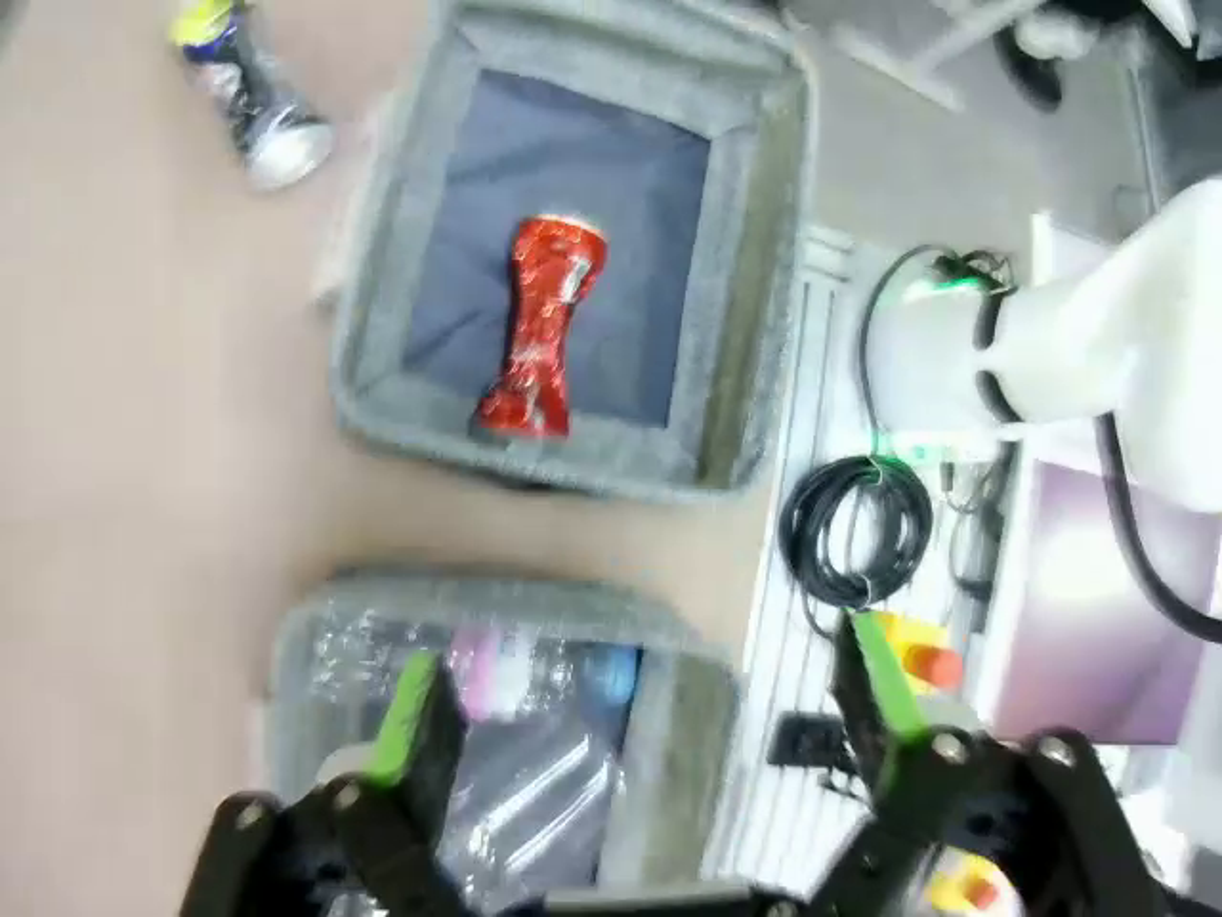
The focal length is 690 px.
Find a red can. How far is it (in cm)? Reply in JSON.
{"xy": [539, 325], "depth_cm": 34.9}
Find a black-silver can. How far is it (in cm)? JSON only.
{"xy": [251, 106], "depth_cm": 29.1}
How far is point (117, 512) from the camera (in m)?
0.318
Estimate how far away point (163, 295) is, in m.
0.325
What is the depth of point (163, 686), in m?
0.327
